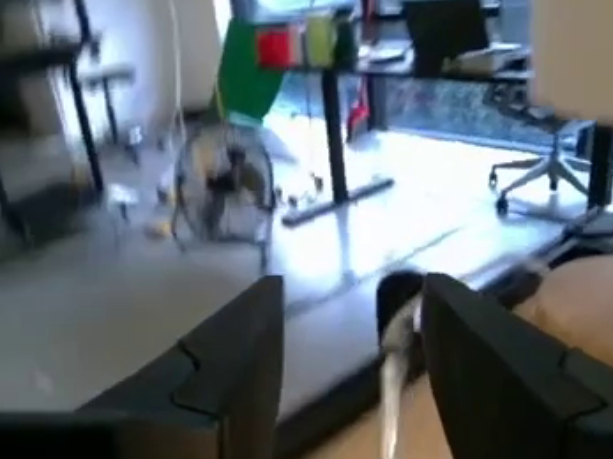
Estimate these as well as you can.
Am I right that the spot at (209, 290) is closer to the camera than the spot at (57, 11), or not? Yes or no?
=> Yes
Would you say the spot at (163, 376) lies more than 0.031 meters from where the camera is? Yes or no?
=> Yes
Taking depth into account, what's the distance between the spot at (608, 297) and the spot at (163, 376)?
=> ~0.37 meters
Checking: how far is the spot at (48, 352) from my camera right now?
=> ~2.01 meters
